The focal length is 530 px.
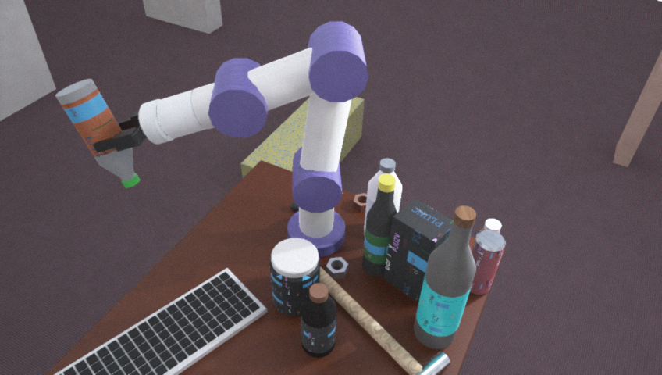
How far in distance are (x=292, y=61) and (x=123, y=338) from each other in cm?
55.8

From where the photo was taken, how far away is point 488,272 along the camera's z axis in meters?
0.99

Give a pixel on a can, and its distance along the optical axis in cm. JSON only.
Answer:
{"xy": [486, 259], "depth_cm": 96.5}

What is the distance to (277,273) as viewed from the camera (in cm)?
92.6

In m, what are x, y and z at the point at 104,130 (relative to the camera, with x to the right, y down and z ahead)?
(-0.386, -0.097, 0.912)

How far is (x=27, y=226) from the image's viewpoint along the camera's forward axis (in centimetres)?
240.2

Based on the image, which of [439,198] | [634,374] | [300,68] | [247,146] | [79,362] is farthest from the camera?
[247,146]

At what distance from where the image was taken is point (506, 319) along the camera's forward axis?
208.5 centimetres

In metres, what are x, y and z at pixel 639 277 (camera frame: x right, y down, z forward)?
(1.306, 0.381, 2.258)

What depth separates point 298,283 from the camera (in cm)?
92.1

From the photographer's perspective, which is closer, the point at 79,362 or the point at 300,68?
the point at 300,68

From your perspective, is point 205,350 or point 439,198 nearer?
point 205,350

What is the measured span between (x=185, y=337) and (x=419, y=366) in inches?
16.01

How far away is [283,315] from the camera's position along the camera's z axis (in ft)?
3.26

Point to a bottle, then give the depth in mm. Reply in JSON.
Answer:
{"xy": [446, 284], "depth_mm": 829}

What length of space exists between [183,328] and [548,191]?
86.13 inches

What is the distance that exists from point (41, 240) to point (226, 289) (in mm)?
1703

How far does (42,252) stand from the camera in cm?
228.8

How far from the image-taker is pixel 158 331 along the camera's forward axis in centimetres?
94.2
